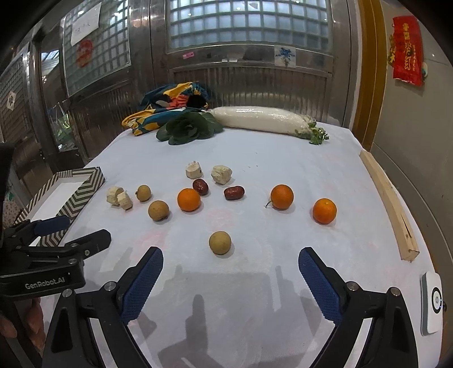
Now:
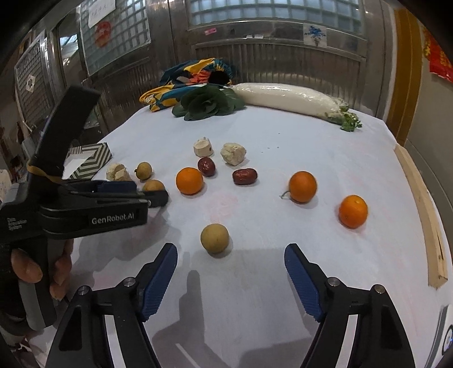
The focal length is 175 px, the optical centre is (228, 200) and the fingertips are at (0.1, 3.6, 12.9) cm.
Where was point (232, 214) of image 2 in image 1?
[229, 223]
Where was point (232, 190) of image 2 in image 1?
[225, 205]
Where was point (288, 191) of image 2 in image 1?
[271, 201]
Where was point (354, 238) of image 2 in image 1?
[328, 231]
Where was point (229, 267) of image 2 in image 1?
[234, 264]
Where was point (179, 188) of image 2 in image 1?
[180, 206]
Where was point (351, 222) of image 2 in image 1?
[324, 219]
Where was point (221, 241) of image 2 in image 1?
[227, 244]
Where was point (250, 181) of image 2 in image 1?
[239, 196]
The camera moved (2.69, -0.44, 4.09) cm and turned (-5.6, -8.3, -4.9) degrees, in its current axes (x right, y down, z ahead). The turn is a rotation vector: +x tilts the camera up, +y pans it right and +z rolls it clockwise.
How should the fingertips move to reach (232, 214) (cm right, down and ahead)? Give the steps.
In image 1: (229, 223)
Lens distortion: small
Corrected for the turn = (229, 223) rotated by (5.6, 8.3, 4.9) degrees = (253, 207)
Disparity in x = 253 - 232 = 21 px
Pixels from centre = 253 - 228 = 25 px
Depth = (focal length * move right - pixels from centre * move ahead) / disparity = (175 * 2.69 - 25 * 4.09) / 21 = (470.75 - 102.25) / 21 = 368.5 / 21 = 17.5 cm
Right of the camera = (x - centre x) * depth / focal length = (232 - 228) * 17.5 / 175 = 0.4 cm
Down from the camera = (y - centre y) * depth / focal length = (214 - 200) * 17.5 / 175 = 1.4 cm
Offset = (right, down, depth) - fingertips = (0.4, 1.4, 17.5) - (0.1, 3.6, 12.9) = (0.3, -2.2, 4.6) cm
If I closed now, would that point be between the fingertips? no
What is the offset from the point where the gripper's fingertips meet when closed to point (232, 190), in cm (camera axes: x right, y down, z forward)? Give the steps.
In image 1: (225, 205)
Lens distortion: small
Corrected for the turn = (225, 205) rotated by (5.6, 8.3, 4.9) degrees = (251, 189)
Disparity in x = 251 - 232 = 19 px
Pixels from centre = 251 - 228 = 23 px
Depth = (focal length * move right - pixels from centre * move ahead) / disparity = (175 * 2.69 - 23 * 4.09) / 19 = (470.75 - 94.07) / 19 = 376.68 / 19 = 19.8 cm
Right of the camera = (x - centre x) * depth / focal length = (232 - 228) * 19.8 / 175 = 0.5 cm
Down from the camera = (y - centre y) * depth / focal length = (190 - 200) * 19.8 / 175 = -1.1 cm
Offset = (right, down, depth) - fingertips = (0.5, -1.1, 19.8) - (0.1, 3.6, 12.9) = (0.4, -4.7, 6.9) cm
If I closed now, would that point be between the fingertips? no
